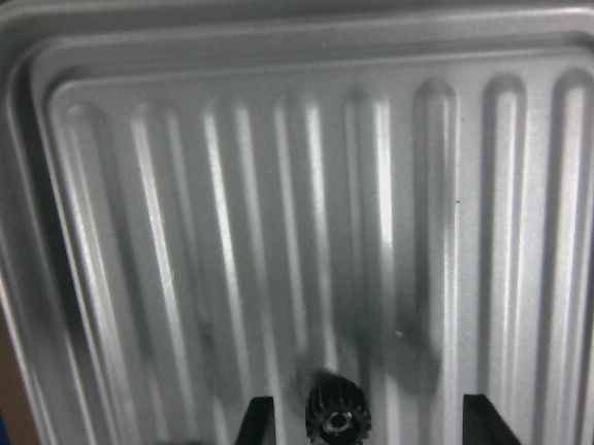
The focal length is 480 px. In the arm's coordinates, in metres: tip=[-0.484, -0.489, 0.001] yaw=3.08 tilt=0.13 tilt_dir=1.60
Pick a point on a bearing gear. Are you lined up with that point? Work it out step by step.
Bearing gear: pixel (338, 418)
Where the gripper would land: (368, 423)
Error right in the image ~ -0.009 m
Error up in the image ~ 0.002 m
Image right, in the arm's axes = (cos(yaw), sin(yaw)) = (cos(3.08), sin(3.08)) = (-0.998, 0.062)
Image up, in the arm's axes = (-sin(yaw), cos(yaw)) = (-0.062, -0.998)
Move = error right * image right + error up * image up = -0.009 * (-0.998, 0.062) + 0.002 * (-0.062, -0.998) = (0.009, -0.003) m
Goal = tip + move = (-0.484, -0.489) + (0.009, -0.003) = (-0.475, -0.492) m
Length of the move = sqrt(0.009**2 + (-0.003)**2) = 0.009 m
Lined up (within 0.02 m)? 0.009 < 0.02, so yes
